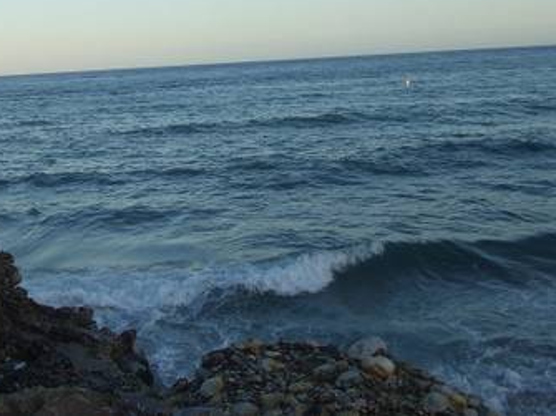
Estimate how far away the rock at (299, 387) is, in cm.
641.0
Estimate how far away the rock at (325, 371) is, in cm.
677.0
